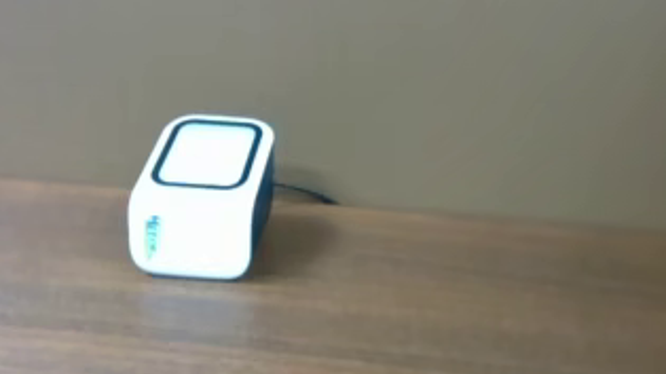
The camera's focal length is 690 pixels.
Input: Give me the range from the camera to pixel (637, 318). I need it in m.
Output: around 0.468 m
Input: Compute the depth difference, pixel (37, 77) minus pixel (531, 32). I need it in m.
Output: around 0.094 m
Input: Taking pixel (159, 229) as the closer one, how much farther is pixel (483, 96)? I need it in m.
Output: around 0.083 m
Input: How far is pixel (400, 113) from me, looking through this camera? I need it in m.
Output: around 0.609 m
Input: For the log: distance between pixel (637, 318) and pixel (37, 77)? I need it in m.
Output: around 0.552 m
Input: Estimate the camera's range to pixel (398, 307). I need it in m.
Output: around 0.481 m
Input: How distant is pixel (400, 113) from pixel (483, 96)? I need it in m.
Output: around 0.074 m
